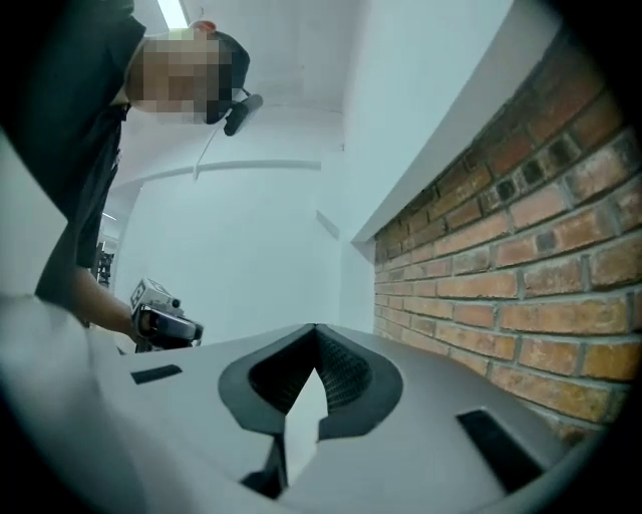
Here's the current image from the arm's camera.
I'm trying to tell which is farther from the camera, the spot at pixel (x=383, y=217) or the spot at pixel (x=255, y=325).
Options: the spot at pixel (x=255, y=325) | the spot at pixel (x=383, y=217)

the spot at pixel (x=255, y=325)

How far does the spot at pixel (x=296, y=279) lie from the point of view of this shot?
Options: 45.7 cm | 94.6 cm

94.6 cm

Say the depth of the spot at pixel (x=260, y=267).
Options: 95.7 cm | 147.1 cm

95.7 cm

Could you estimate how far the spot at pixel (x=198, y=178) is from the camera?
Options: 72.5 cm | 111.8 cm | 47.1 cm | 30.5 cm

111.8 cm

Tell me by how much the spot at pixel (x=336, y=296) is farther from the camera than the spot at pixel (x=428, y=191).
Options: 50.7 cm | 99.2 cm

50.7 cm

